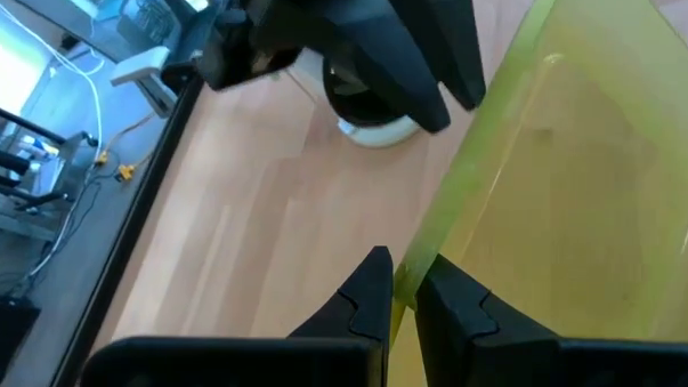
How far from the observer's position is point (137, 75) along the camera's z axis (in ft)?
4.24

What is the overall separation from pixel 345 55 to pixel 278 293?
242mm

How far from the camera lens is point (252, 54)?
0.568ft

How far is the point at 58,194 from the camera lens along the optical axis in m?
2.78

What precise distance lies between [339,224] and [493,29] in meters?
0.23

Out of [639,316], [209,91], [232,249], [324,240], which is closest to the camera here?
[639,316]

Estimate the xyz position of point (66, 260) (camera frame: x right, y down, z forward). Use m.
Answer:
(-1.801, 0.438, 2.410)

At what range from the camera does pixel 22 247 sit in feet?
8.81

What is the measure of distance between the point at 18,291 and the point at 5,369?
50.8cm

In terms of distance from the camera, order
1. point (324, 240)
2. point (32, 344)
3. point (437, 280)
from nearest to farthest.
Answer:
1. point (437, 280)
2. point (324, 240)
3. point (32, 344)

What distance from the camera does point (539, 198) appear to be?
15.5 cm

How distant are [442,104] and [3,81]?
4.73m

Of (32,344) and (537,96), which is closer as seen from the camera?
(537,96)

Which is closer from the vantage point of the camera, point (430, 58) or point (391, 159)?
point (430, 58)

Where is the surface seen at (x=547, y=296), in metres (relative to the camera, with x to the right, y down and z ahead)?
(0.088, 0.044, 0.156)

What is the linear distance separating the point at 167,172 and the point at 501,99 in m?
0.51

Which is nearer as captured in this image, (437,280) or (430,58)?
(437,280)

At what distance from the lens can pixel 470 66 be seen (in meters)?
0.12

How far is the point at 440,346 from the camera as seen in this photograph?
69 millimetres

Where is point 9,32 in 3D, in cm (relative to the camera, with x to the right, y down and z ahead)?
(-314.5, -151.4, 355.1)

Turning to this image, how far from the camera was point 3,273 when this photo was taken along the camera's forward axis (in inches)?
102.40

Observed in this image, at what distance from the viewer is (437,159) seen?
1.007 feet

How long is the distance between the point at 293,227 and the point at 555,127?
25.0 centimetres
